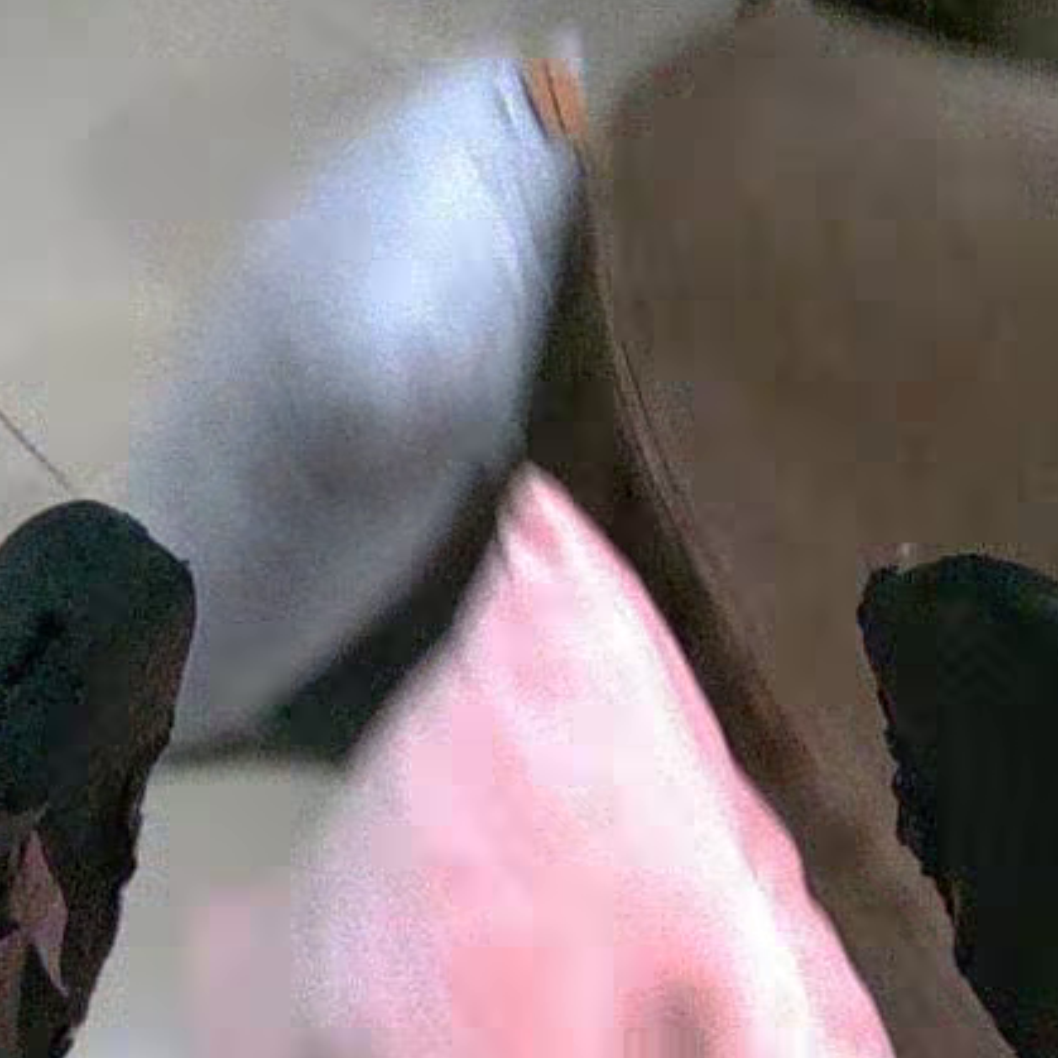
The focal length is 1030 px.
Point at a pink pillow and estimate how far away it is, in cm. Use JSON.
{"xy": [582, 885], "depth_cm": 24.7}
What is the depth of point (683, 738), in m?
0.270
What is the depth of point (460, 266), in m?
0.342
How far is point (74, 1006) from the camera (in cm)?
7.2
